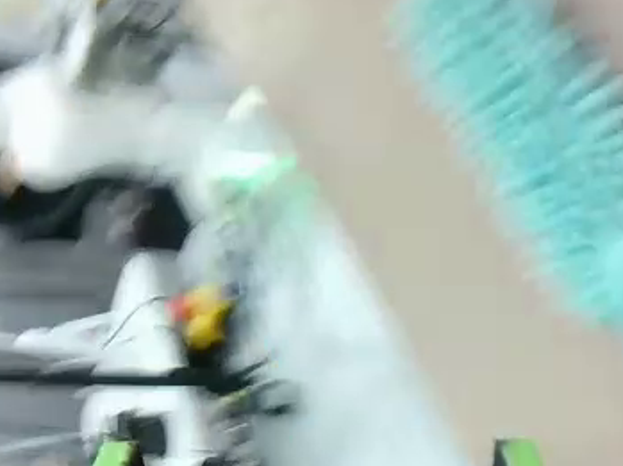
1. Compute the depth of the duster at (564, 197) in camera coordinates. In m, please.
0.369 meters.
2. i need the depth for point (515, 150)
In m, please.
0.403 meters.
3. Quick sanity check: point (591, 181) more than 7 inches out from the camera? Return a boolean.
True
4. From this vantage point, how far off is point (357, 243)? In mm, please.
575 millimeters.
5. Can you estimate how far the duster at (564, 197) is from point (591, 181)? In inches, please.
0.8 inches.
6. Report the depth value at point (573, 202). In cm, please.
36.3 centimeters.
